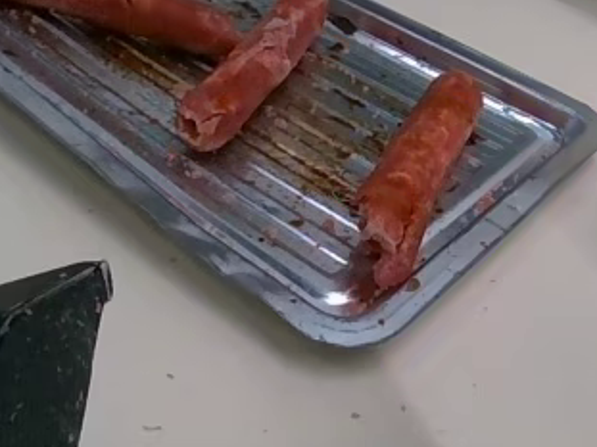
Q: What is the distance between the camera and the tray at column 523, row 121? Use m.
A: 0.247m
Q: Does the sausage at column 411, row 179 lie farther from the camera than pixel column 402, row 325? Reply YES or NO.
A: YES
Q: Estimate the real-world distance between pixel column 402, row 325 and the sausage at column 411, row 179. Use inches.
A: 1.6in
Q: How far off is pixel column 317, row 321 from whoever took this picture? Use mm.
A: 162mm
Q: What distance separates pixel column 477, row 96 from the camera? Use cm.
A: 23.0cm
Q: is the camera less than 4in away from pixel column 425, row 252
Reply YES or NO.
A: NO
